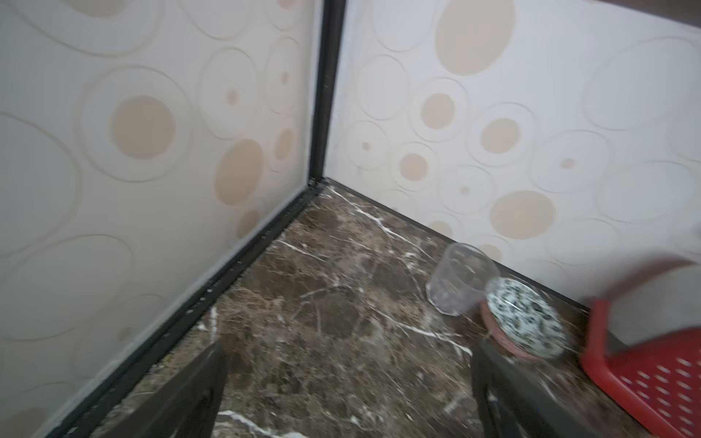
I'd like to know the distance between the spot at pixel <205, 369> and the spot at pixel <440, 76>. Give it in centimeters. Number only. 47.1
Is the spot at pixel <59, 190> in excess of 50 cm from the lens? No.
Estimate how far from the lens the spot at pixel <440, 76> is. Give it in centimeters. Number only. 41.1
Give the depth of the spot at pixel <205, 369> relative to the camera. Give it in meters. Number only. 0.081
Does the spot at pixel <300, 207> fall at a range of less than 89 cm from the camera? Yes.
